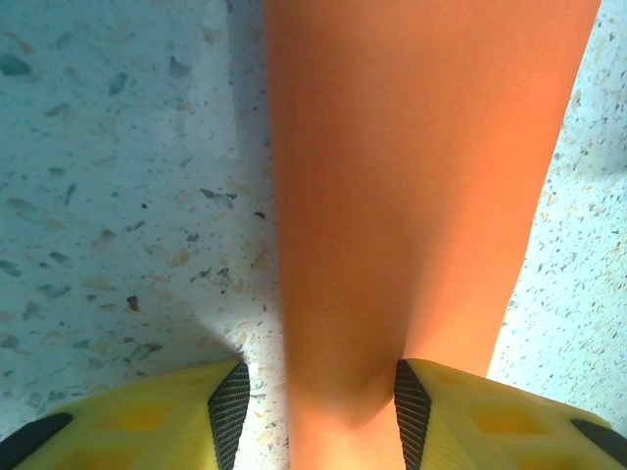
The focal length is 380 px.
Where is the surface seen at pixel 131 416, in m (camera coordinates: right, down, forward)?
(-0.033, 0.033, 0.068)

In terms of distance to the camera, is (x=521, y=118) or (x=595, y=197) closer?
(x=521, y=118)

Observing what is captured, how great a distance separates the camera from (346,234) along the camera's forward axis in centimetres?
8.0

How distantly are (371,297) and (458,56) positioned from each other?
0.05 m

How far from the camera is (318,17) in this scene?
0.06 m

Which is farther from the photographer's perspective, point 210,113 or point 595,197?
point 595,197

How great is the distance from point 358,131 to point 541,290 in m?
0.11

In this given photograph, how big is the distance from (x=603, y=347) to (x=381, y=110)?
7.92 inches

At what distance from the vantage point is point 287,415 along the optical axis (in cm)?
10.6

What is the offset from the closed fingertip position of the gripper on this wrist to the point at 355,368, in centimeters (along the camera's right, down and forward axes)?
(0.9, 0.0, 0.3)

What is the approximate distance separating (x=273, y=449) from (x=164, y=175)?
0.285 ft

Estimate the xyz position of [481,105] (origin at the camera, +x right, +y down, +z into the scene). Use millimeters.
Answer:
(37, -28, 83)

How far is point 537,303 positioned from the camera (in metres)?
0.14

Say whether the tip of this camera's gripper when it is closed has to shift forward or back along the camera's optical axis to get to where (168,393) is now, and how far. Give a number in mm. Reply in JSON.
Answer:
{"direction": "back", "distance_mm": 23}

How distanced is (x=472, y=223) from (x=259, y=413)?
0.07 meters

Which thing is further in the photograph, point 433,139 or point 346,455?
point 346,455

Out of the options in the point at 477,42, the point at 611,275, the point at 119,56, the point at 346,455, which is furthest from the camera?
the point at 611,275

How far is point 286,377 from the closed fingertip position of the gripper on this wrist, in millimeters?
10

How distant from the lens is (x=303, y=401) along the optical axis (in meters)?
0.10

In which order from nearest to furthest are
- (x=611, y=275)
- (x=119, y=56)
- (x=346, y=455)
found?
(x=119, y=56) → (x=346, y=455) → (x=611, y=275)

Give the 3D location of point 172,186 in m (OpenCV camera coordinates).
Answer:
(-0.024, -0.008, 0.066)

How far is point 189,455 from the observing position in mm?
61

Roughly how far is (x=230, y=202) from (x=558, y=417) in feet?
0.22

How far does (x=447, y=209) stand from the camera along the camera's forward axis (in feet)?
0.30

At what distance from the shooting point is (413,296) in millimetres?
97

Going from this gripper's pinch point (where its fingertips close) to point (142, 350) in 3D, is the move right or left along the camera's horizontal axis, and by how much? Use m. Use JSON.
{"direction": "left", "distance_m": 0.036}

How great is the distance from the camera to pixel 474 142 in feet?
0.29
